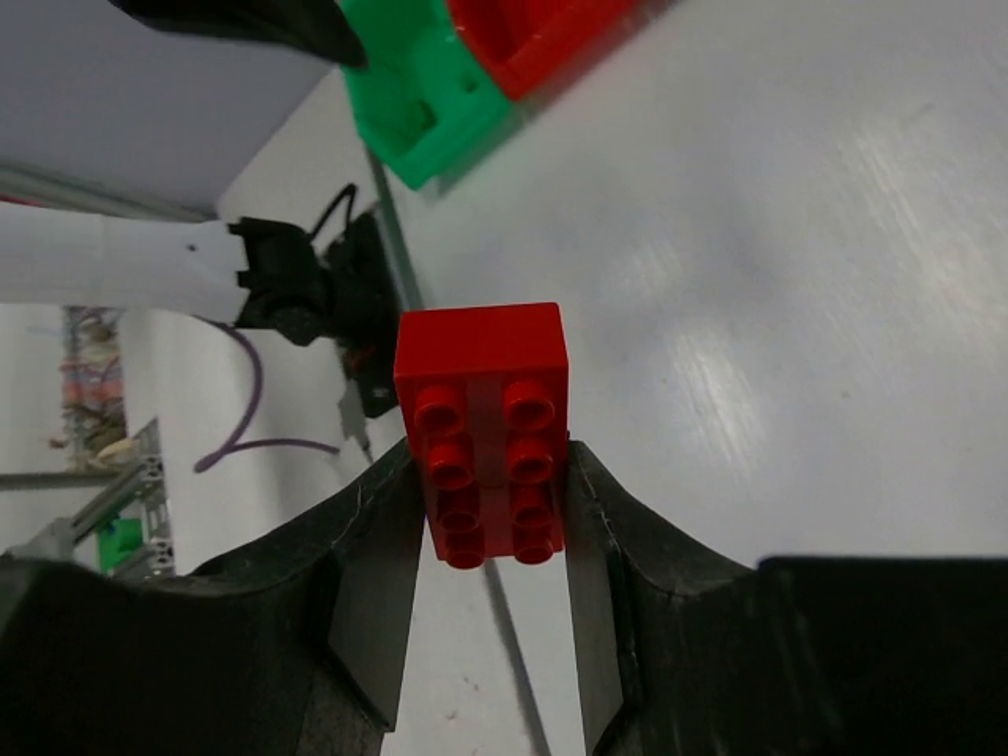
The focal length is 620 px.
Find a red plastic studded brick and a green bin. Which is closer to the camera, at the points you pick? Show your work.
Red plastic studded brick: at (481, 370), depth ≈ 11.1 cm
Green bin: at (426, 101), depth ≈ 59.1 cm
Compare the depths: 11.1 < 59.1
Closer to the camera: red plastic studded brick
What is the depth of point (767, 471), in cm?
37.1
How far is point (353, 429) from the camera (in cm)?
61.4
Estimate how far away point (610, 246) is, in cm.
45.4
